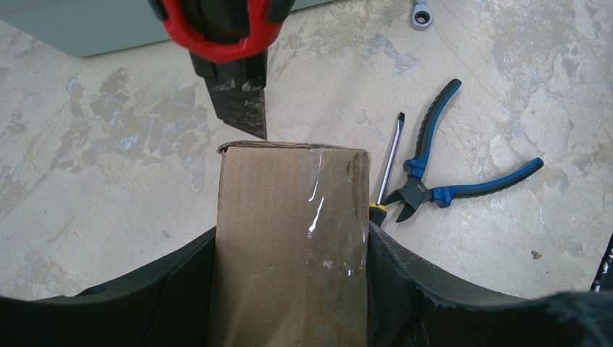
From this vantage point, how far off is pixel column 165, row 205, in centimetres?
Depth: 31.6 centimetres.

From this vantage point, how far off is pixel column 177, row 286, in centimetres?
Depth: 8.6 centimetres.

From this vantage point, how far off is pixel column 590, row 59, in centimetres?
Depth: 31.4 centimetres.

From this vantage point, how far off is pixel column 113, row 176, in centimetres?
Depth: 32.6 centimetres.

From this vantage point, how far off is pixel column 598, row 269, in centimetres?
Depth: 27.4 centimetres.

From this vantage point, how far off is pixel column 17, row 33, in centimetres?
Depth: 37.0 centimetres.

